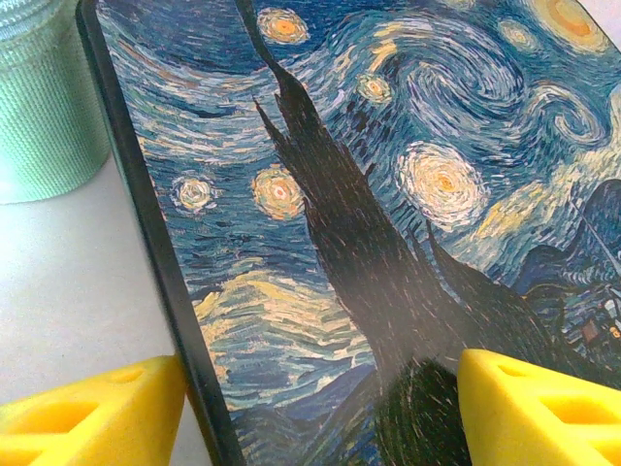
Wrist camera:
the point at (x=50, y=267) depth from viewpoint ... 6.0 inches
the point at (x=304, y=405) depth from viewpoint ... 3.2 inches
the point at (x=203, y=243) depth from viewpoint ... 3.5 inches
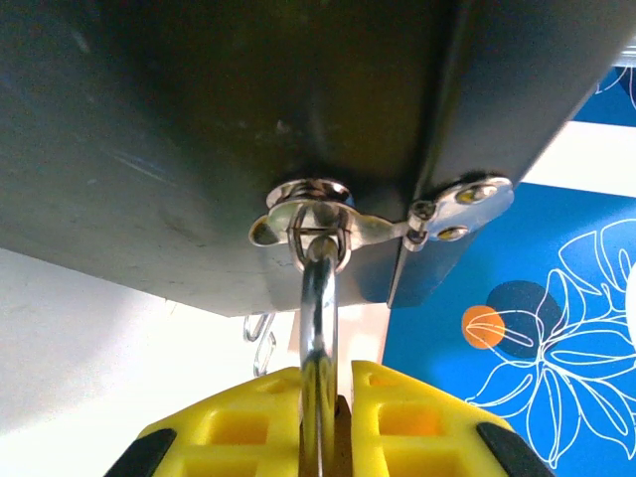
the point at (x=552, y=220) depth from viewpoint ... 22.9 inches
the point at (x=68, y=443) depth from viewpoint ... 6.2 inches
the point at (x=59, y=380) depth from viewpoint ... 5.8 inches
